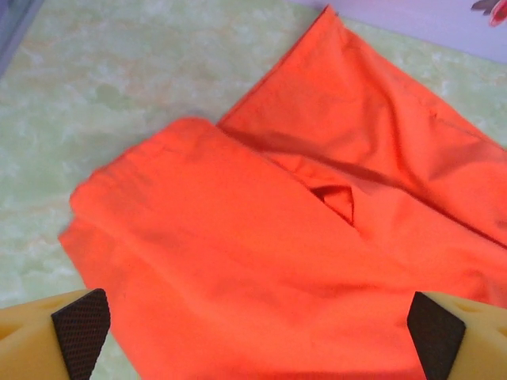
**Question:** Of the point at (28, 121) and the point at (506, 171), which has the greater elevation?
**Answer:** The point at (506, 171).

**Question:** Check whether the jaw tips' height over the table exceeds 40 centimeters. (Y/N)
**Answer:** N.

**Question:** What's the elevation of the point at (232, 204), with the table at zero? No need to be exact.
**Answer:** About 2 centimeters.

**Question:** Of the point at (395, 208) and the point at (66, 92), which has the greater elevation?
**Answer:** The point at (395, 208).

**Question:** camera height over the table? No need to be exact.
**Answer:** About 33 centimeters.

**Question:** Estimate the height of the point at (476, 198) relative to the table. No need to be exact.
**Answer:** About 3 centimeters.

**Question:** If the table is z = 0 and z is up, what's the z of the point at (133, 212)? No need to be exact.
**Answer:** About 2 centimeters.

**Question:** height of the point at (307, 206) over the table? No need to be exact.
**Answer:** About 3 centimeters.

